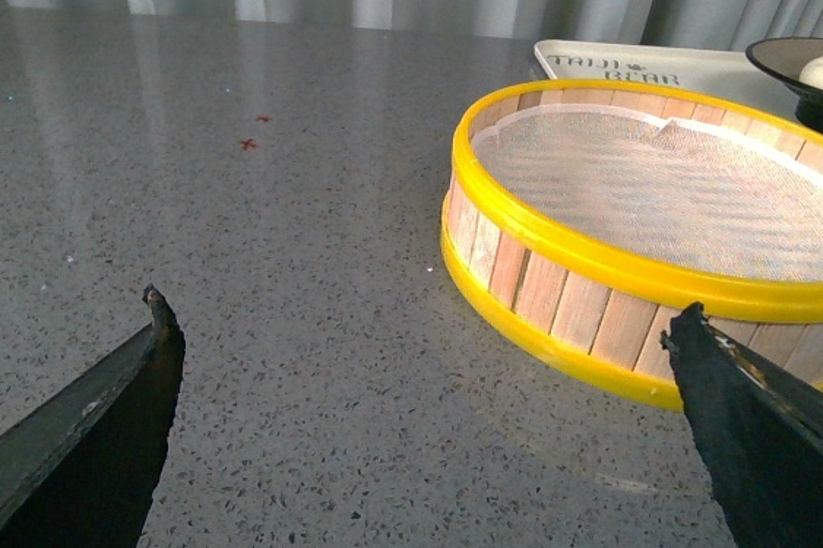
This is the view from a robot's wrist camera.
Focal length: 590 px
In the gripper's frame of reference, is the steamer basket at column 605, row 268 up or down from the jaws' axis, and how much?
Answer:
down by 6.2cm
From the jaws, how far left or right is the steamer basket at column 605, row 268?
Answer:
right by 8.3cm
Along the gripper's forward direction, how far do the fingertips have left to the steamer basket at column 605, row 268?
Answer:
about 10.7cm
